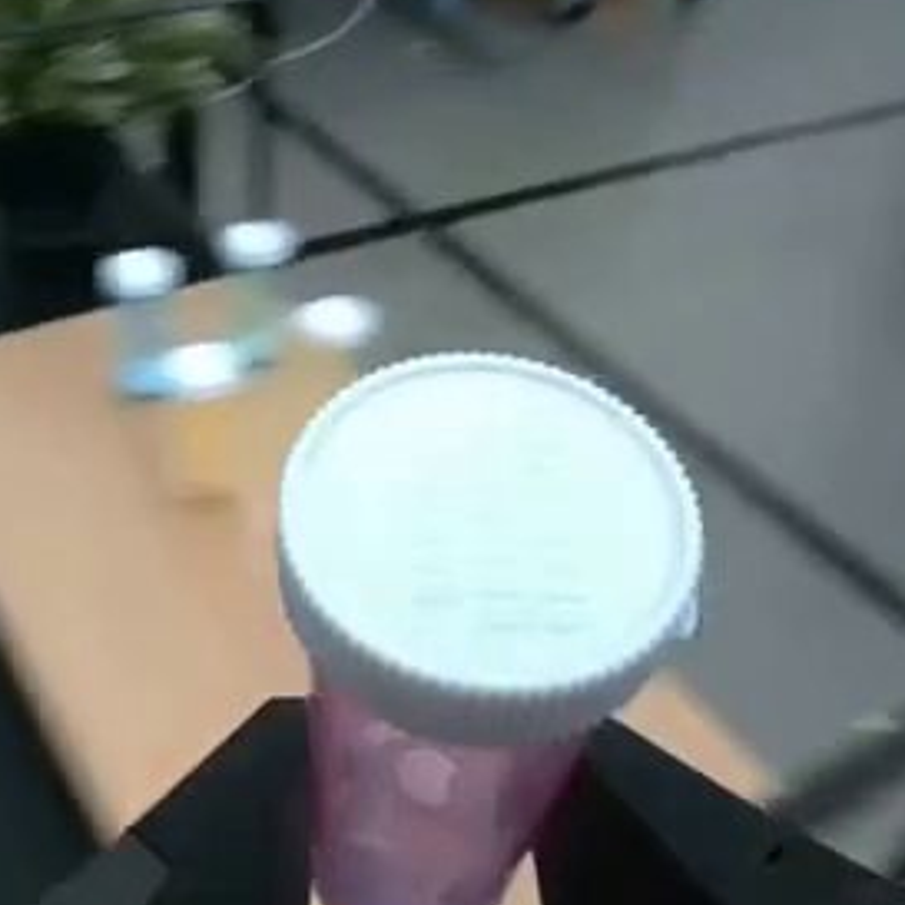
Operator: Would the claim 'the white ribbed cap at pixel (492, 518) sits to the left of the bottle at pixel (256, 246) from the camera's view' be a mistake?
Robot: yes
Operator: Would it be wrong to deny that the bottle at pixel (256, 246) is to the right of the white ribbed cap at pixel (492, 518), from the camera's perspective?
Robot: no
Operator: Suppose both were swapped for identical balls at the same spots. Which ball would appear tinier, the bottle at pixel (256, 246) or the white ribbed cap at pixel (492, 518)?
Robot: the bottle
